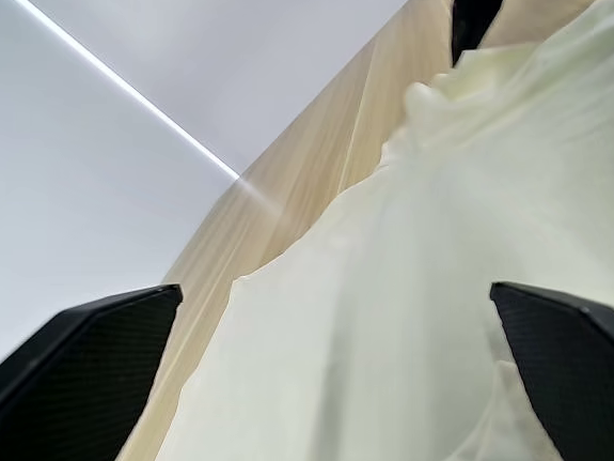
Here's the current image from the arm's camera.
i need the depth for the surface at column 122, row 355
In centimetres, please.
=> Maybe 7.1 centimetres.
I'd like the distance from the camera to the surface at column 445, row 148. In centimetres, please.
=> Looks like 25.0 centimetres.
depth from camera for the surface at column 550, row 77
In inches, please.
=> It's 8.1 inches away.
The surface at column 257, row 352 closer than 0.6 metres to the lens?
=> Yes.
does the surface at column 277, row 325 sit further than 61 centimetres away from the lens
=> No.
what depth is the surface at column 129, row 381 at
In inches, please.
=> Maybe 2.9 inches.
